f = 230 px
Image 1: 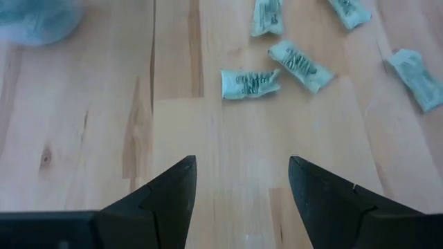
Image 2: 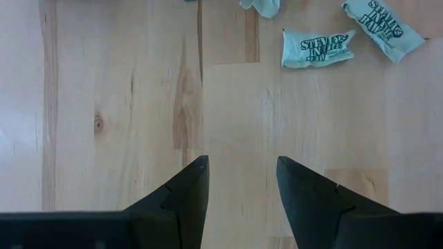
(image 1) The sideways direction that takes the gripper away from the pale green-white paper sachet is left.
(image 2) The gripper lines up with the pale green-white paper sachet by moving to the right.
